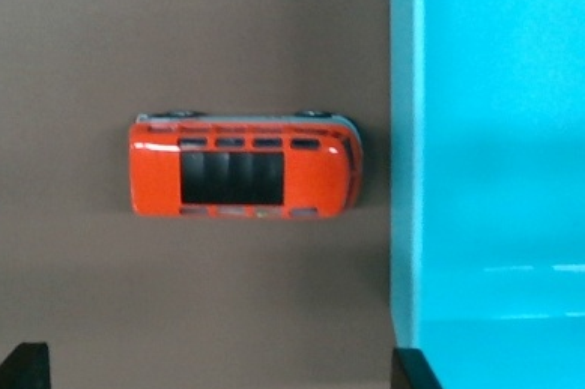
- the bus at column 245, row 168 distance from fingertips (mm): 127
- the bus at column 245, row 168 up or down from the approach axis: up
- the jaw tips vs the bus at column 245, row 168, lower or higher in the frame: lower
